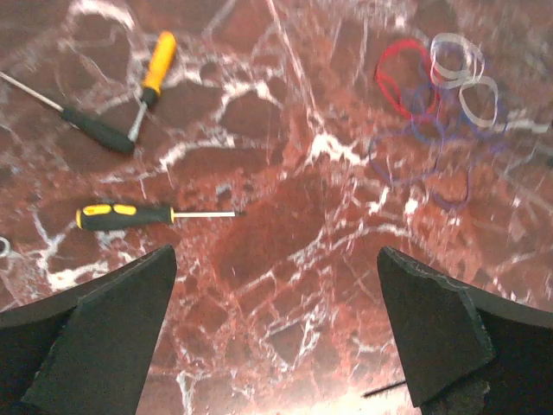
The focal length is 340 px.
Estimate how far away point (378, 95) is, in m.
0.439
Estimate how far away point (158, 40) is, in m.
0.377
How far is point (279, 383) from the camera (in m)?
0.335
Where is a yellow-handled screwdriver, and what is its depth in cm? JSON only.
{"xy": [164, 52], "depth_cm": 36.0}
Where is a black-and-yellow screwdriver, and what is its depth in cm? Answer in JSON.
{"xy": [106, 216], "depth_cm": 30.4}
